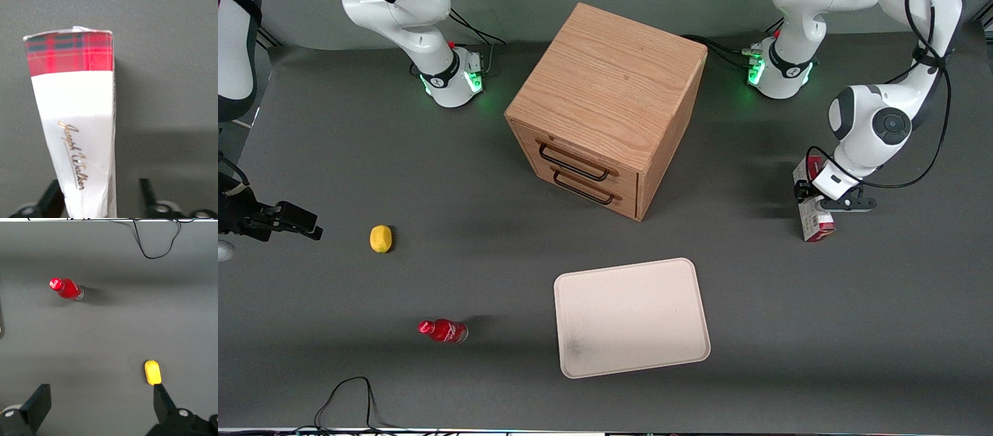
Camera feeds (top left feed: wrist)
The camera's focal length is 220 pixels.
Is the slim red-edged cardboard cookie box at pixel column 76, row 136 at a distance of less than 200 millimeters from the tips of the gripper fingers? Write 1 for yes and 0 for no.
1

